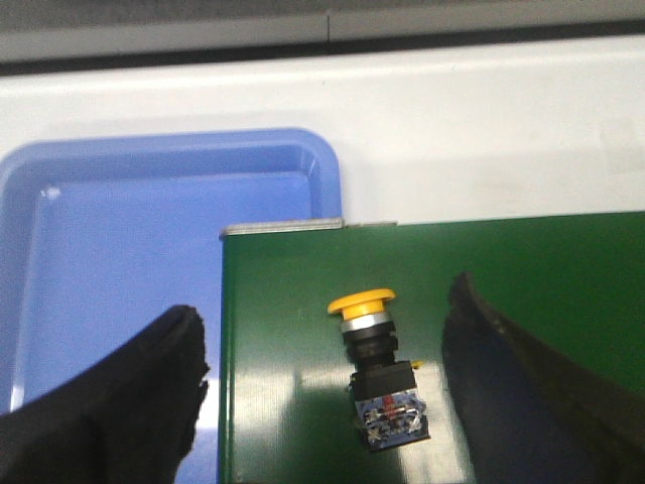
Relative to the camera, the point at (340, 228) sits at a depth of 30.6 centimeters.
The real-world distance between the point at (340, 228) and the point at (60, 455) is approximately 24.6 centimeters.
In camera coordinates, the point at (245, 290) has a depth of 29.6 centimeters.
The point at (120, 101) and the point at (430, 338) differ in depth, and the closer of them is the point at (430, 338).
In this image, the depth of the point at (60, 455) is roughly 6.5 centimeters.
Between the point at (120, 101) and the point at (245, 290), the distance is 22.7 centimeters.
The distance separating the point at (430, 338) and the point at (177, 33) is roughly 30.4 centimeters.
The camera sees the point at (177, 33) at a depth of 40.0 centimeters.
